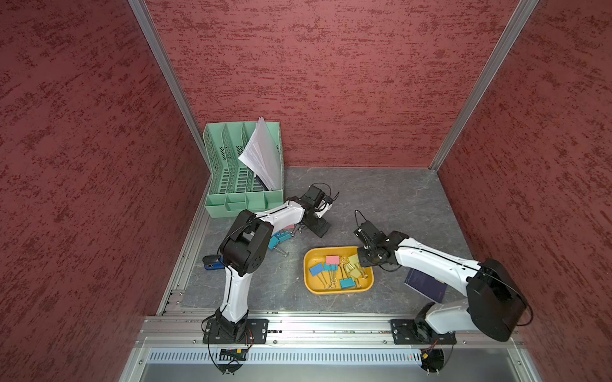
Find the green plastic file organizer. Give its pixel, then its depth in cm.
(234, 184), 113.4 cm
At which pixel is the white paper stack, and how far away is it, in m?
(261, 153), 0.957 m
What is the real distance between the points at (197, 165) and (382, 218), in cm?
91.5
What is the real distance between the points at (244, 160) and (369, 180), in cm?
63.1
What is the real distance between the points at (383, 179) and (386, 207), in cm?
17.7
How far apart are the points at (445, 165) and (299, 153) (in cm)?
75.0
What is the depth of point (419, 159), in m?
1.230
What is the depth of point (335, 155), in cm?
121.2
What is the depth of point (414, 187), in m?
1.158
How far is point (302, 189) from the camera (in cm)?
113.8
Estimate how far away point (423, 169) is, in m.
1.231
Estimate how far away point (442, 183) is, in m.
1.173
